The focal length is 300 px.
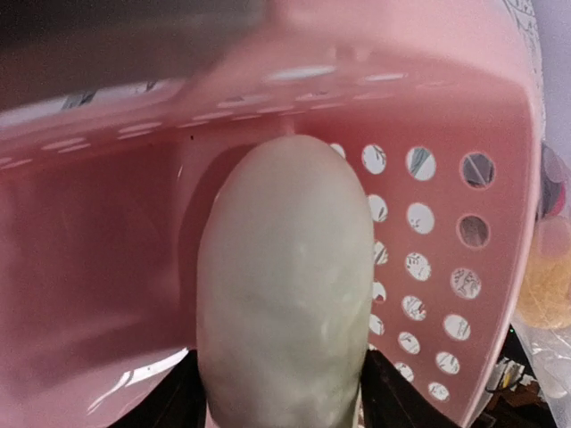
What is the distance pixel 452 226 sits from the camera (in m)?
0.068

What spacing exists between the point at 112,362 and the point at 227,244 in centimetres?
7.0

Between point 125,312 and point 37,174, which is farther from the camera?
point 125,312

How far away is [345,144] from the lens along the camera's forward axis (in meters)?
0.095

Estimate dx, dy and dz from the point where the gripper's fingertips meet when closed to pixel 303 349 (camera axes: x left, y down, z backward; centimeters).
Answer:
(-0.5, -1.8, 2.6)

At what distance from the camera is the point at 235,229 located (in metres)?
0.070

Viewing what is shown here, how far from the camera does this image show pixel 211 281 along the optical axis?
0.072 metres

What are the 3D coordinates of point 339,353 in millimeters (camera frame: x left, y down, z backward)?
(-14, 36, -71)

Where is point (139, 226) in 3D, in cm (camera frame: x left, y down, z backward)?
(4.5, 0.5, -8.8)

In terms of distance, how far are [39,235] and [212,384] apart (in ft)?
0.220

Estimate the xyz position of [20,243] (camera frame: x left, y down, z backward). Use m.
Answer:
(0.079, 0.010, -0.067)

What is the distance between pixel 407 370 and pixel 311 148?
80mm

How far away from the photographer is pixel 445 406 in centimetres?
7.6

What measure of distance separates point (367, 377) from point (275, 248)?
0.179 feet

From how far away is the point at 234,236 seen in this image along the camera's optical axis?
70mm

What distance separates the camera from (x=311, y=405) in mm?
69

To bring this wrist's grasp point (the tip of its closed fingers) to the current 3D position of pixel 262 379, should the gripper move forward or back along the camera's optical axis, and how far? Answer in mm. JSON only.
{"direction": "back", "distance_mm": 26}

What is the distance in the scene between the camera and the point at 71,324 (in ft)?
0.260

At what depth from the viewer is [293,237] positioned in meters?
0.067

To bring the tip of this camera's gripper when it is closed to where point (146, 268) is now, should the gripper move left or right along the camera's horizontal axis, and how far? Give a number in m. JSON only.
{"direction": "left", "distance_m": 0.045}

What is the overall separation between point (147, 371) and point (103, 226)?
0.058m

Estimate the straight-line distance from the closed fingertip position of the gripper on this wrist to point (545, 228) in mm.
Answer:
166

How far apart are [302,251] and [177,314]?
0.061 m

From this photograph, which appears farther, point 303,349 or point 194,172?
point 194,172
